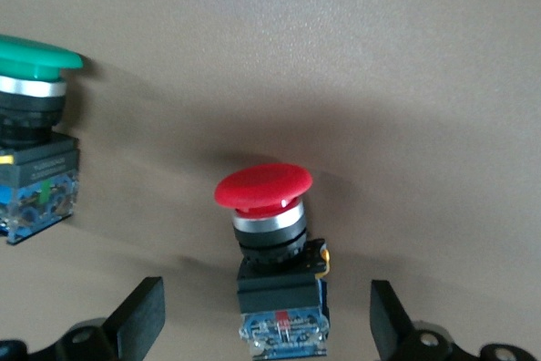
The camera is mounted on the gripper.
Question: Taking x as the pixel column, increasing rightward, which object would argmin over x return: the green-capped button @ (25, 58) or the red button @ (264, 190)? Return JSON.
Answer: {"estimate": "the green-capped button"}

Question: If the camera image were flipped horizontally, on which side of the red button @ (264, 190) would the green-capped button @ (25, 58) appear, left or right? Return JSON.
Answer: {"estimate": "right"}

